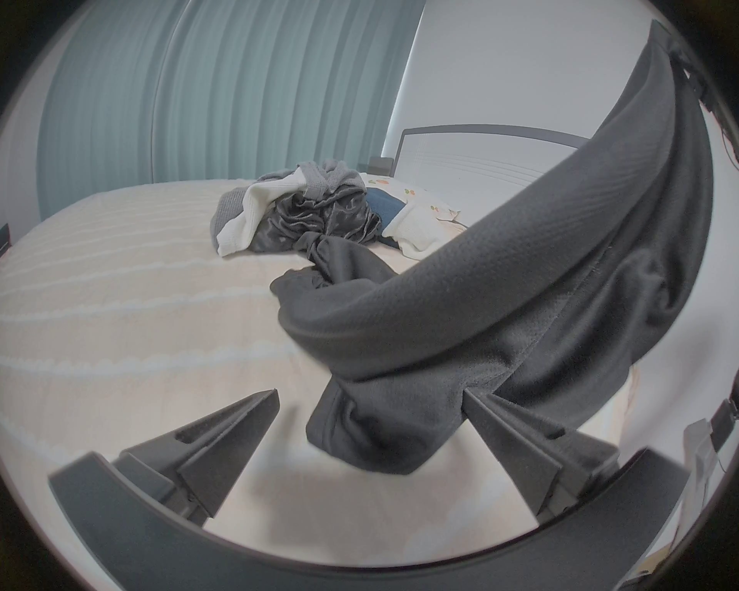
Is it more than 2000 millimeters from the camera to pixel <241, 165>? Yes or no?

No

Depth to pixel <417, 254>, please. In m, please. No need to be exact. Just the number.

0.36

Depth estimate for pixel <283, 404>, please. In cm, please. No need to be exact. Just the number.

11

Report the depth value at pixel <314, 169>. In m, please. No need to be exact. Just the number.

0.26

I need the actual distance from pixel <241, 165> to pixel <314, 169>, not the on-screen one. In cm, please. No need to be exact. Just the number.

135

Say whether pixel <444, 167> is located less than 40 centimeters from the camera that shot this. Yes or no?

No

